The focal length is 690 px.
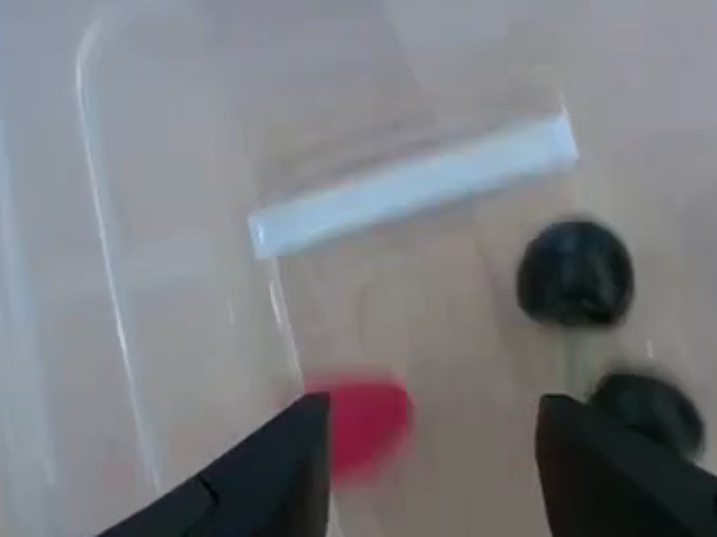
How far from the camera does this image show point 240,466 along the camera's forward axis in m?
0.077

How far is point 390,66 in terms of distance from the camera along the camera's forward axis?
188mm

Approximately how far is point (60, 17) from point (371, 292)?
120mm

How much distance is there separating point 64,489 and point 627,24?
0.628 feet

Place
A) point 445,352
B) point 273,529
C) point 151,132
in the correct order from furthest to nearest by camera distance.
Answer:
point 151,132
point 445,352
point 273,529

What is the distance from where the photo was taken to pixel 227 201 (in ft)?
0.606

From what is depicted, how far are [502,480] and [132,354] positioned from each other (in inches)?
3.92

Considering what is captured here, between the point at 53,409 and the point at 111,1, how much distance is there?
11.5 centimetres

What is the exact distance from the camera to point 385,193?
180mm

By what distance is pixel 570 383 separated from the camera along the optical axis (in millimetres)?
165

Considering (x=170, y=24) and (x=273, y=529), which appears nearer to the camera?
(x=273, y=529)

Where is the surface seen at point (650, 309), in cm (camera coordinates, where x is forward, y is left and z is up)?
(16.4, -7.1, -1.0)

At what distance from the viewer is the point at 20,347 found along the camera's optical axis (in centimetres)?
18.3

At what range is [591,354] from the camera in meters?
0.165

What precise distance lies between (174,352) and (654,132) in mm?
136

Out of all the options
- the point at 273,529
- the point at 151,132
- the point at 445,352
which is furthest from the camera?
the point at 151,132

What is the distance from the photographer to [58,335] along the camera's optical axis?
18.2cm

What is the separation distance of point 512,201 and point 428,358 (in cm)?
4.6

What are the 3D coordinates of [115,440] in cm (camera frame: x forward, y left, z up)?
(17.5, 6.2, -4.4)

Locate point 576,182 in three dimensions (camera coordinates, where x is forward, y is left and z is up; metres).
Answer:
(0.175, -0.056, 0.022)

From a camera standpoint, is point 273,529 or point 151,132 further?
point 151,132

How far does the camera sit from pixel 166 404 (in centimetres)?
17.5

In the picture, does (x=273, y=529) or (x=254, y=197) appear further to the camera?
(x=254, y=197)
